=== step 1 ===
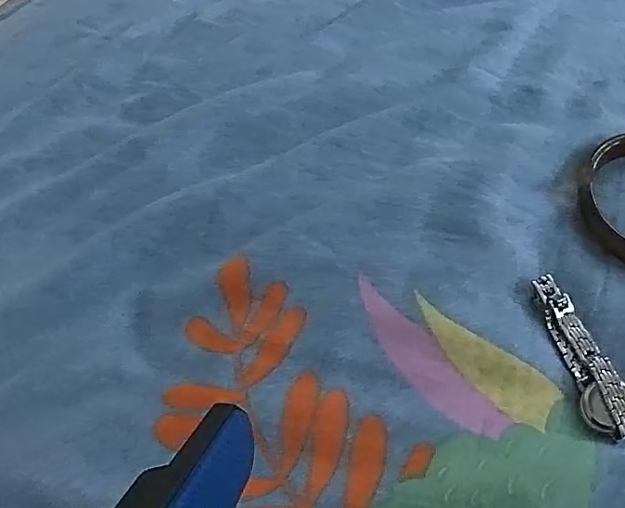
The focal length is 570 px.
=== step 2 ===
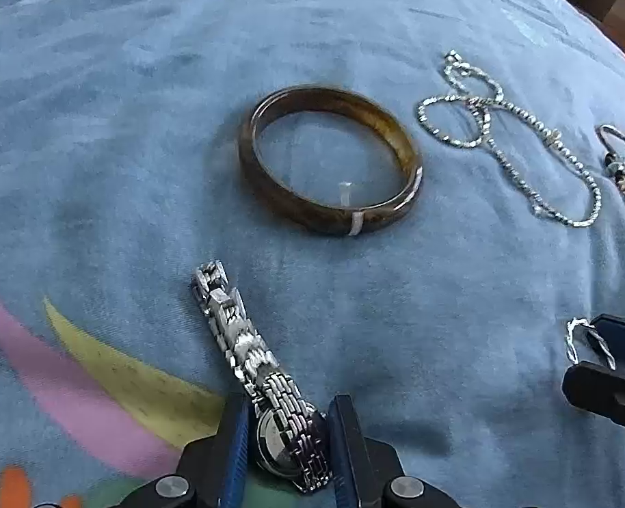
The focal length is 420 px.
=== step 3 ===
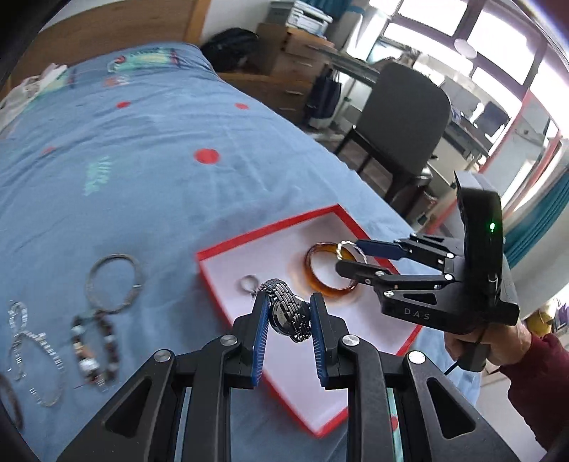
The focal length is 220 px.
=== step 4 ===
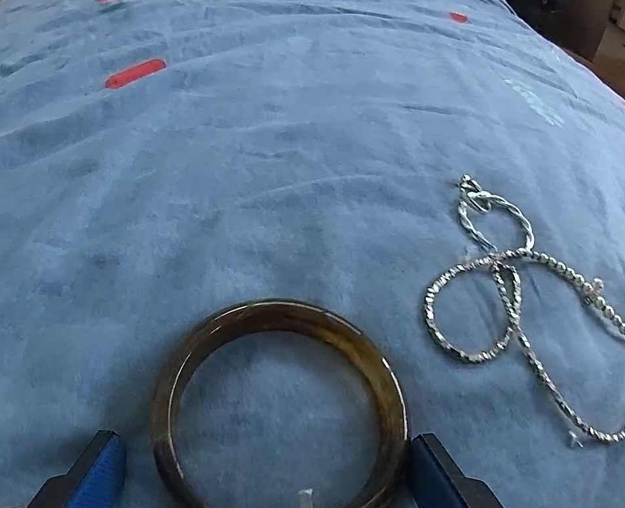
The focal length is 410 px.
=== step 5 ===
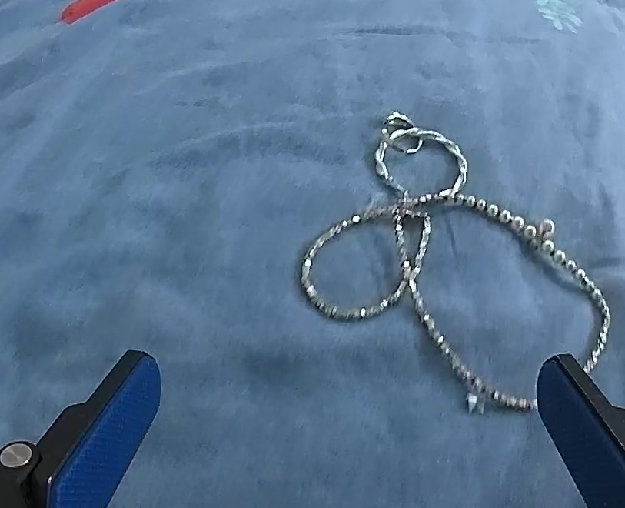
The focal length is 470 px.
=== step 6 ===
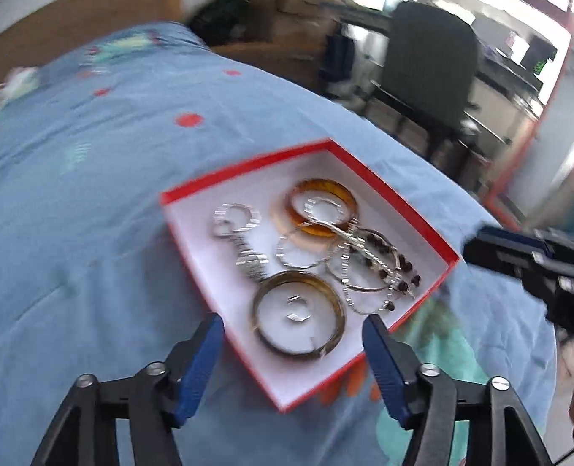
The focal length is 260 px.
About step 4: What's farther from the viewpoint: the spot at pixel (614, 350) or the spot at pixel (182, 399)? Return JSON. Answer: {"value": "spot at pixel (614, 350)"}
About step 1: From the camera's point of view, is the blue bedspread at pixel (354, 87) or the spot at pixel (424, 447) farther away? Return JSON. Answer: {"value": "blue bedspread at pixel (354, 87)"}
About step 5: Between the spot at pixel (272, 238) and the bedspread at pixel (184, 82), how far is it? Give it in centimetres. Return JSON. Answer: {"value_cm": 10.1}
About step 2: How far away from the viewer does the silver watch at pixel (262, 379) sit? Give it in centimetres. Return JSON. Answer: {"value_cm": 11.2}
